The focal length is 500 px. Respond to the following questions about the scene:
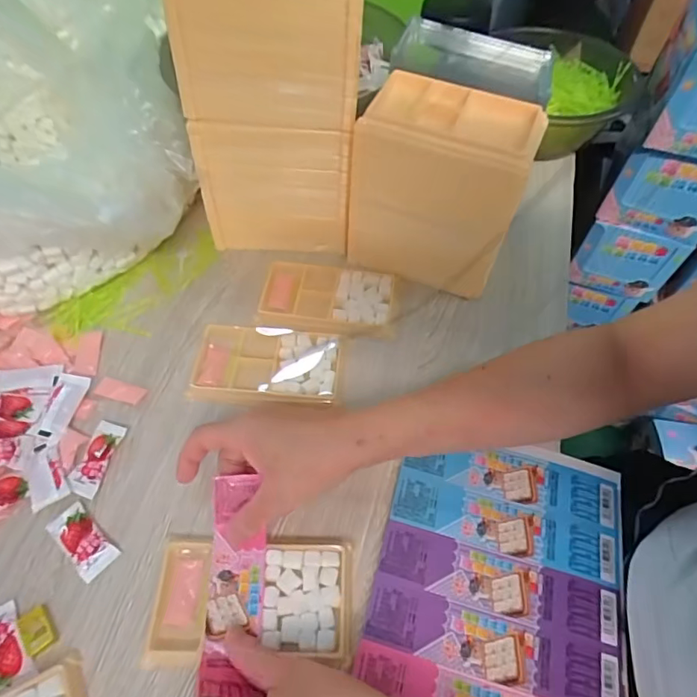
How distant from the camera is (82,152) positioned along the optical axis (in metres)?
0.453

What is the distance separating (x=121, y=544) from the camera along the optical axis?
36.5 cm

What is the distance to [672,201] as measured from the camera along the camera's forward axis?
2.321ft

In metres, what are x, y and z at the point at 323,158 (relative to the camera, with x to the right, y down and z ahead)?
(-0.022, -0.169, 0.442)

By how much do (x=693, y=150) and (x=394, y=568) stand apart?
0.639m

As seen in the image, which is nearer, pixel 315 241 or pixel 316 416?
pixel 316 416

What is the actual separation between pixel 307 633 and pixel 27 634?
18.5 cm

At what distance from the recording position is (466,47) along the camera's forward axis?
479 millimetres

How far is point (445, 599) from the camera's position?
344 millimetres

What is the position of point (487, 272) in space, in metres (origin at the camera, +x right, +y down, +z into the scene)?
(0.132, -0.072, 0.474)

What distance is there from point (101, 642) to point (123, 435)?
0.147 m

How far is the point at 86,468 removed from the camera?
1.289 ft

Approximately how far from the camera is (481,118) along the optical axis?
422 mm

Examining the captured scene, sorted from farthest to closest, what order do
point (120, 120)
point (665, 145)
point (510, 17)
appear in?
point (510, 17) > point (665, 145) > point (120, 120)

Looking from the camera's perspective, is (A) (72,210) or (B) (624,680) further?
(A) (72,210)

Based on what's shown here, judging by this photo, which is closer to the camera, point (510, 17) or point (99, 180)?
point (99, 180)

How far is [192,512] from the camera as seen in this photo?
0.375 meters

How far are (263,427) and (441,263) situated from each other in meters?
0.248

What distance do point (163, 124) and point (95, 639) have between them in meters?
0.402

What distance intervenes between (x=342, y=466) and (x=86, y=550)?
19.8cm

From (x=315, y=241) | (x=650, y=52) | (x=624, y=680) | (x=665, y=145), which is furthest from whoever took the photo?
(x=650, y=52)

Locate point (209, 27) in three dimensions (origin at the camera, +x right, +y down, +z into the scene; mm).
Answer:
(-103, -237, 367)

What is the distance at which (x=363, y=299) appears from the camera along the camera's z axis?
487 millimetres
